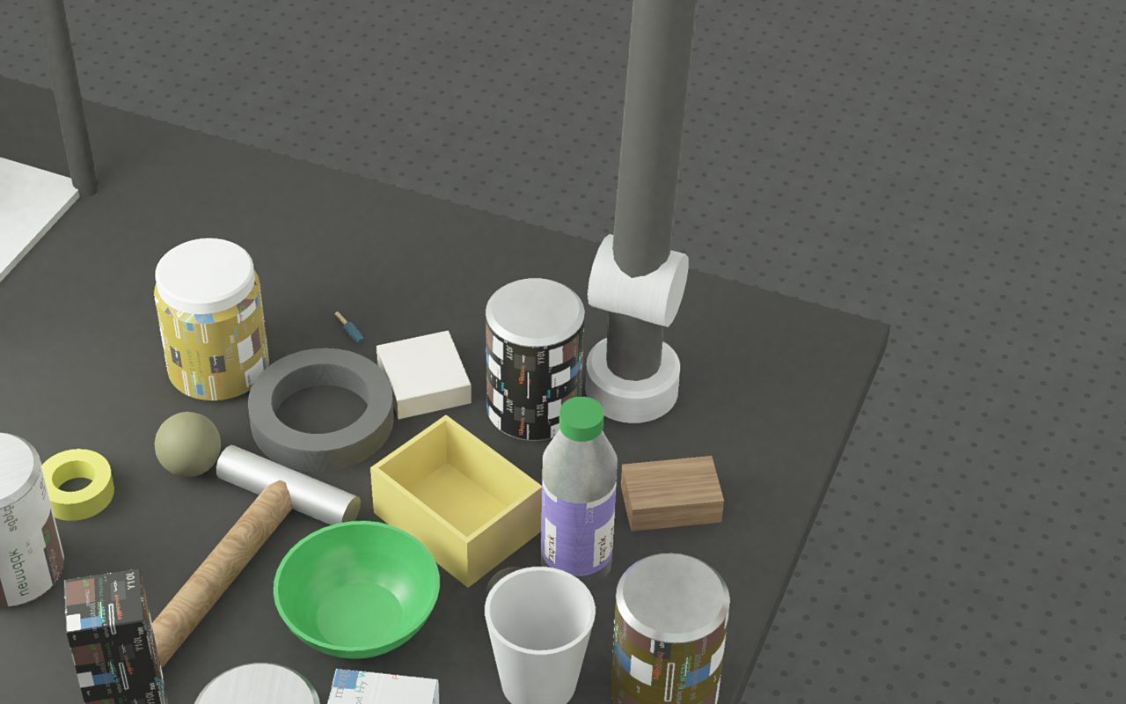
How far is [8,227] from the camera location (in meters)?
1.675

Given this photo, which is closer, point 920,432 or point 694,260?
point 920,432

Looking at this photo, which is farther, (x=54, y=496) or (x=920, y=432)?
(x=920, y=432)

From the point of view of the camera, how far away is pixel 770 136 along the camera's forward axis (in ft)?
9.314

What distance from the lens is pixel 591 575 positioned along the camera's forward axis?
1.407 meters

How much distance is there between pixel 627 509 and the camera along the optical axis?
1.462 meters

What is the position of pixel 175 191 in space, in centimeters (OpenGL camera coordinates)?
(-34.2, 14.2, -172.6)

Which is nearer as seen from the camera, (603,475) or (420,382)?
(603,475)

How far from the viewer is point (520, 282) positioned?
4.873 feet

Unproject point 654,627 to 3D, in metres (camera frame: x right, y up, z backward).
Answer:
(0.059, -0.177, -1.253)

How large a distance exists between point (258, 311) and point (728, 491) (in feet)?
1.269

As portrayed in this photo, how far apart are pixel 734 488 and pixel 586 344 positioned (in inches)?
7.53

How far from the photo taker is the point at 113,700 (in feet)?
3.897

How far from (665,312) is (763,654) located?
0.824 metres

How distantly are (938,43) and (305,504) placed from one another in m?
1.844

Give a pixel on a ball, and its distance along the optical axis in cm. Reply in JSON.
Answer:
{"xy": [187, 444], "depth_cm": 145.2}

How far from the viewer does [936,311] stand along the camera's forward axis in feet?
8.459

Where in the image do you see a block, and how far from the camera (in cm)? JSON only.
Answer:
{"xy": [671, 493], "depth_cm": 145.0}

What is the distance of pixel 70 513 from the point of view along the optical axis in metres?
1.446
